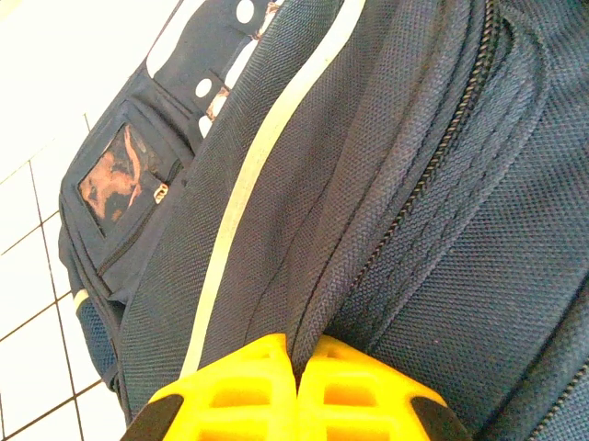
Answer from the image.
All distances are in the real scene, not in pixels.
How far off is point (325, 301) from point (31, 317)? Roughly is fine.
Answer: ~43 cm
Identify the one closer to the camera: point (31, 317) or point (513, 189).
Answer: point (513, 189)
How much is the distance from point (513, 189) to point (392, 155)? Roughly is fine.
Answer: ~3 cm
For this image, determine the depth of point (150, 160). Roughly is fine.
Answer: ~31 cm
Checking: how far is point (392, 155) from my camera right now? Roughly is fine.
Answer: ~8 cm
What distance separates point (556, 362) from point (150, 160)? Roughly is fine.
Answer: ~31 cm
